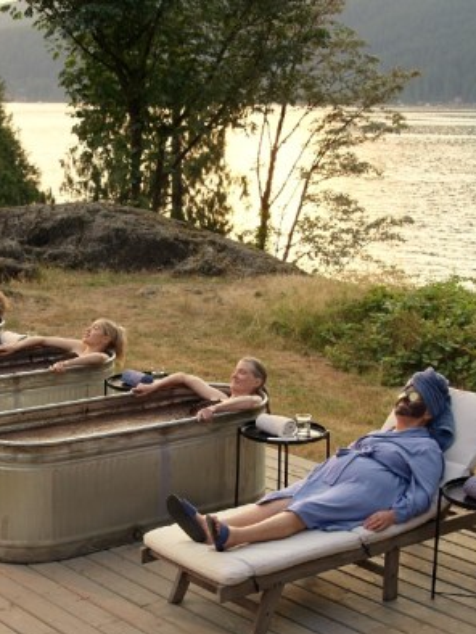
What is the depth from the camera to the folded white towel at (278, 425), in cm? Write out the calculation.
Edges: (254, 421), (296, 429)
Actual size across the view ≈ 24.1 cm
Apparent size = √((296 − 254)² + (429 − 421)²) = 43 px
Focal length ≈ 1210 px
Distance from the camera = focal length × actual size / apparent size = 1210 × 24.1 / 43 = 678.2 cm
